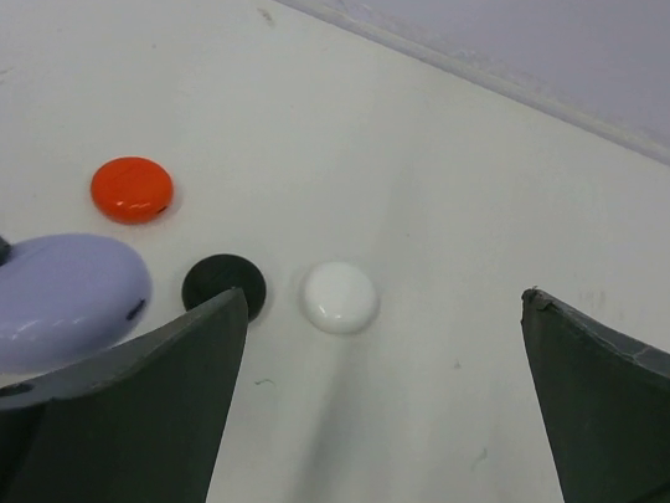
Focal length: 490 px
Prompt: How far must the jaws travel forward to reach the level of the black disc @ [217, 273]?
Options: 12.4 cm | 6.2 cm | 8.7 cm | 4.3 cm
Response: 8.7 cm

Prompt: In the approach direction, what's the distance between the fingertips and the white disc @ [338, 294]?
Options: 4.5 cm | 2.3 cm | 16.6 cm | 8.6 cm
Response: 8.6 cm

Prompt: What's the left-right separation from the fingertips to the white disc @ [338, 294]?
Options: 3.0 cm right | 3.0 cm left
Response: 3.0 cm left

